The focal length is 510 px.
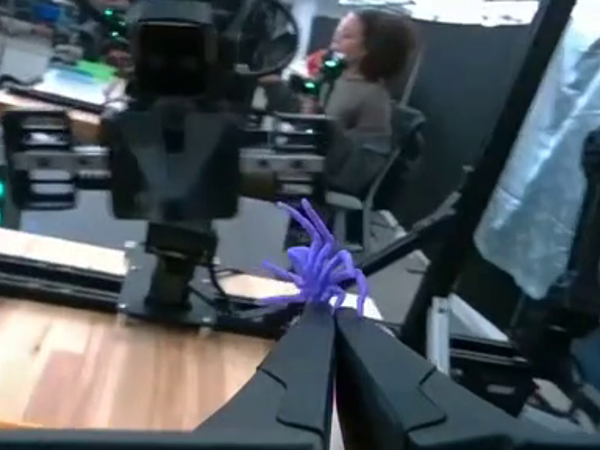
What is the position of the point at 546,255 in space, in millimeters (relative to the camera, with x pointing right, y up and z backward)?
(1174, -147, -2425)

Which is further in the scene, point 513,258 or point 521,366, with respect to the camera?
point 513,258

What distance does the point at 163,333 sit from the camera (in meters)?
0.643

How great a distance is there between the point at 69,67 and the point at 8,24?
372.8cm

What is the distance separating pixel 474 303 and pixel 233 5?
3.014 meters

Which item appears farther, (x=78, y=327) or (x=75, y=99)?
(x=75, y=99)

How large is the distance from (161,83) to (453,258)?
0.517m

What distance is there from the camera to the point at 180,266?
2.124 ft

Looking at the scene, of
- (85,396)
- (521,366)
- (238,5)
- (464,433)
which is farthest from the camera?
(521,366)

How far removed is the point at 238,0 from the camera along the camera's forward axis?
0.354 meters

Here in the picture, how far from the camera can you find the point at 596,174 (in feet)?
2.457

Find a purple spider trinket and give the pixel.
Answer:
(316,269)

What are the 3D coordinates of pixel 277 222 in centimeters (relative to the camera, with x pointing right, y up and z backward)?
(-7.7, 0.7, -170.0)

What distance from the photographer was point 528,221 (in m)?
2.631

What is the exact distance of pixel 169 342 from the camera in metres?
0.626

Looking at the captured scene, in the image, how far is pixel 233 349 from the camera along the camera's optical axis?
0.656 metres

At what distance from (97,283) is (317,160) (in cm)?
48.4

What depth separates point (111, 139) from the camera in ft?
0.888
